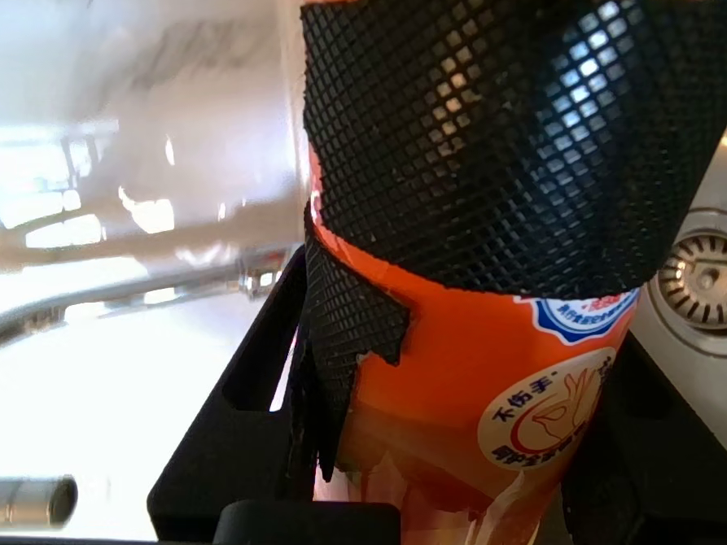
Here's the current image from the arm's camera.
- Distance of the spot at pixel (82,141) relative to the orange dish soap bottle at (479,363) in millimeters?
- 413 millimeters or so.
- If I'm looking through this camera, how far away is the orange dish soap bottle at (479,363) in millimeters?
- I'd say 72 millimeters.
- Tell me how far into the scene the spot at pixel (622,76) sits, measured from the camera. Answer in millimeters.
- 53 millimeters.
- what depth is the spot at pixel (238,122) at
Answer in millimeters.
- I'd say 432 millimeters.
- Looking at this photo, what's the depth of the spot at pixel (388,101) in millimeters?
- Approximately 61 millimeters.
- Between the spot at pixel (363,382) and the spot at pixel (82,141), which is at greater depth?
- Looks like the spot at pixel (82,141).
